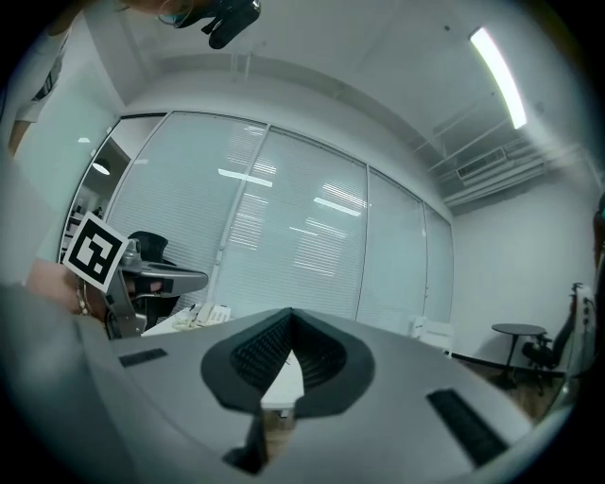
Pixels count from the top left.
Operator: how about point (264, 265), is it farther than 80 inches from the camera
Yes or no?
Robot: No
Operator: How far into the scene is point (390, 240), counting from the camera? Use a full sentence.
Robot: From where the picture was taken, point (390, 240) is about 51.6 inches away.
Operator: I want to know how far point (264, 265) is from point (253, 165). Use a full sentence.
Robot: The direct distance between point (264, 265) and point (253, 165) works out to 30.8 inches.
